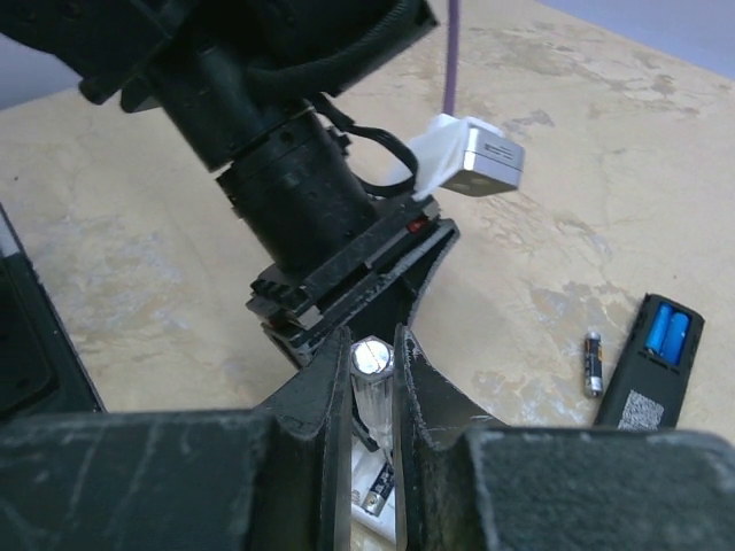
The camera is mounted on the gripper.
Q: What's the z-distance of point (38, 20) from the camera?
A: 0.139 m
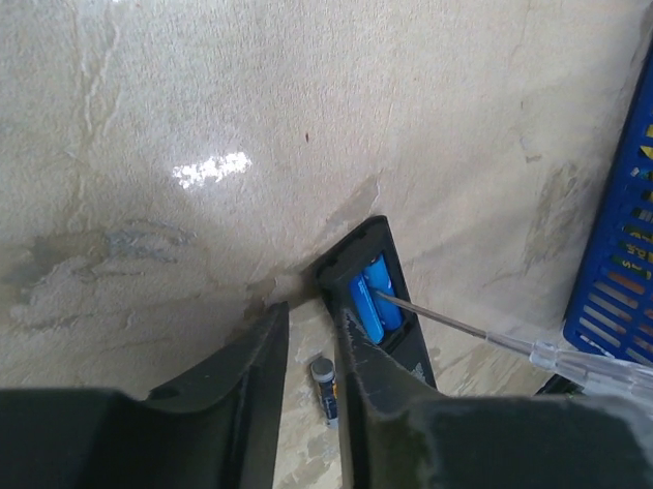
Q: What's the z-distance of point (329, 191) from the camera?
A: 0.143 m
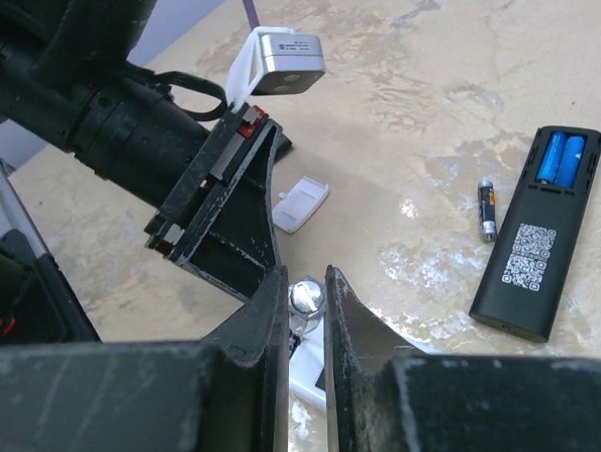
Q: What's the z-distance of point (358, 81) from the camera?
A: 0.388 m
